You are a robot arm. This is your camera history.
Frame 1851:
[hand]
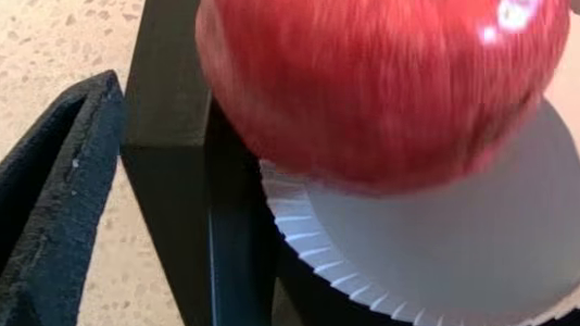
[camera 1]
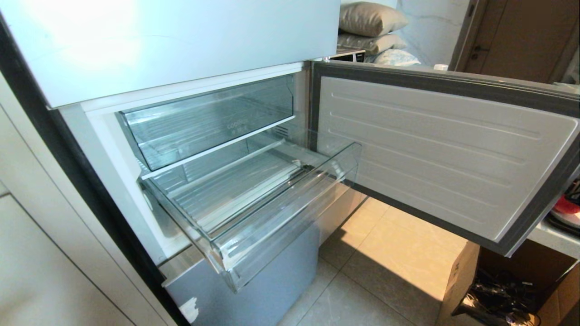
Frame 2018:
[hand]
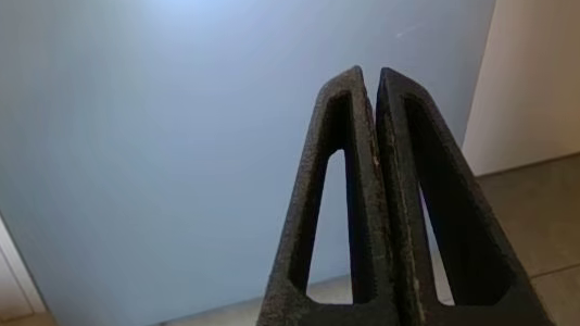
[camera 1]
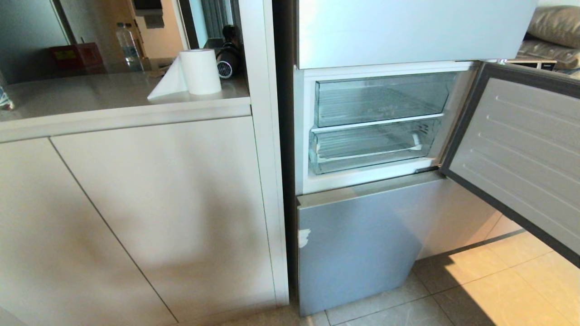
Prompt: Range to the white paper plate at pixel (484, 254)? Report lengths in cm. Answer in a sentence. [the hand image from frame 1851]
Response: The estimated depth of the white paper plate at pixel (484, 254) from the camera is 16.1 centimeters.

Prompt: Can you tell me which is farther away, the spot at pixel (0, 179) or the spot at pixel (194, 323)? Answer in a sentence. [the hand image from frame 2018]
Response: Between the spot at pixel (0, 179) and the spot at pixel (194, 323), the greater distance from the camera belongs to the spot at pixel (194, 323).

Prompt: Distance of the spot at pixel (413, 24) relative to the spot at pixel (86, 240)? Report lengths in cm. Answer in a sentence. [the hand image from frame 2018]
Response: As the crow flies, the spot at pixel (86, 240) to the spot at pixel (413, 24) is 49.2 centimeters.

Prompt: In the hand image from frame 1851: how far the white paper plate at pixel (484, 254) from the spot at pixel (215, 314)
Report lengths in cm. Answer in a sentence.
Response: The Euclidean distance from the white paper plate at pixel (484, 254) to the spot at pixel (215, 314) measures 6.4 centimeters.

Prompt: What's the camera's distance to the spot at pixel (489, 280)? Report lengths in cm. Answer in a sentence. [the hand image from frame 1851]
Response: The estimated depth of the spot at pixel (489, 280) from the camera is 15.9 centimeters.

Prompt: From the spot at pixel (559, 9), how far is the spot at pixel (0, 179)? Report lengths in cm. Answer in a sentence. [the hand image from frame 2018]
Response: The direct distance between the spot at pixel (559, 9) and the spot at pixel (0, 179) works out to 73.5 centimeters.

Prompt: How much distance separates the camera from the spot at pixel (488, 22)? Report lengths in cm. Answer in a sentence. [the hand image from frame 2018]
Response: The scene depth at the spot at pixel (488, 22) is 81.9 centimeters.

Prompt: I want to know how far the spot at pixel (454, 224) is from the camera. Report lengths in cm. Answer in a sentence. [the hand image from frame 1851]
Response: The camera is separated from the spot at pixel (454, 224) by 16.5 centimeters.

